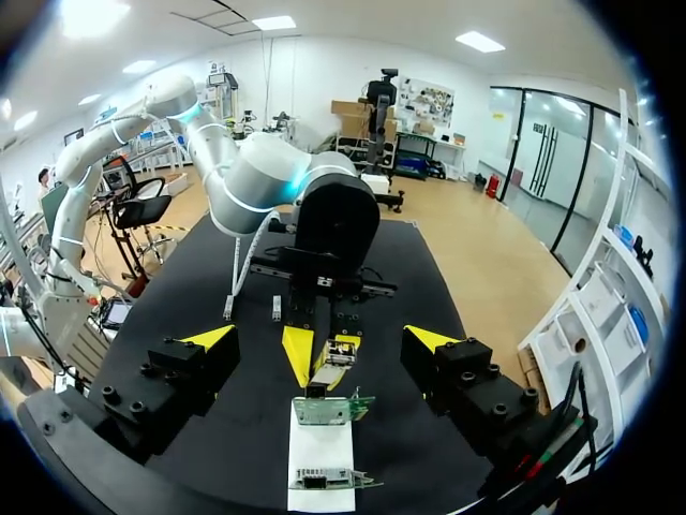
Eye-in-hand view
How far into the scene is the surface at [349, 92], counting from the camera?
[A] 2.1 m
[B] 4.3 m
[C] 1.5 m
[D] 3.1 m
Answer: D
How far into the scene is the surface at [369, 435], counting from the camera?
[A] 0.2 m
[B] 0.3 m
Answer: A
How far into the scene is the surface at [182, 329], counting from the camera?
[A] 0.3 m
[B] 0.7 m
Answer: A
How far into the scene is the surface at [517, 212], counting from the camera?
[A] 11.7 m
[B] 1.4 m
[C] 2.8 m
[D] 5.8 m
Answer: C
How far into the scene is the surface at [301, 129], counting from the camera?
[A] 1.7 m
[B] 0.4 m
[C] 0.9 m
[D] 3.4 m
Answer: D
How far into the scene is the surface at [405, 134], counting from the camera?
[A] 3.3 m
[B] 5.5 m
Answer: A
